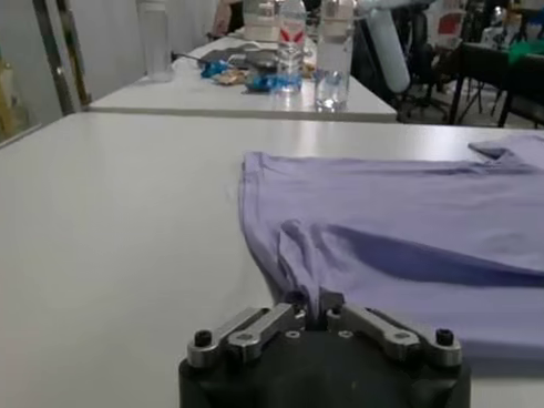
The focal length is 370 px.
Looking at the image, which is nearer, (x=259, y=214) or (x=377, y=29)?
(x=259, y=214)

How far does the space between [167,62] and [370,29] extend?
5.081 feet

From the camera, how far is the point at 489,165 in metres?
0.445

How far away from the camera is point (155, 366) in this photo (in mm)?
203

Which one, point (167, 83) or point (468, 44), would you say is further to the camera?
point (468, 44)

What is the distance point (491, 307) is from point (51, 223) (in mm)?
365

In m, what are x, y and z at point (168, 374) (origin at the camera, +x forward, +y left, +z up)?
(0.199, 0.056, -0.092)

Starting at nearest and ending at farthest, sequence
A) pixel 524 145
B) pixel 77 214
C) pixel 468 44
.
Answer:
pixel 77 214
pixel 524 145
pixel 468 44

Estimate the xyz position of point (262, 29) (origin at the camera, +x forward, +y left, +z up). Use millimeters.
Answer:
(2070, 53, 981)

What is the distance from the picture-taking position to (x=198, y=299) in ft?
0.816

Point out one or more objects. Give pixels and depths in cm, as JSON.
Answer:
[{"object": "cloth", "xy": [433, 234], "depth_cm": 30.5}]

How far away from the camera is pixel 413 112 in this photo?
376.3 cm

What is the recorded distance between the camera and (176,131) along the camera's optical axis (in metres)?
0.566

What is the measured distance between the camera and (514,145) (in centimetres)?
52.8

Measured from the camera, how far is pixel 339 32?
2.185 feet

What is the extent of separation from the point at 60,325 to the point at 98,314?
0.021m

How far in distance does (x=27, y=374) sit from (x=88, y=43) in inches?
91.26

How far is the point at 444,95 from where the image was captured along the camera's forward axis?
4.102 m
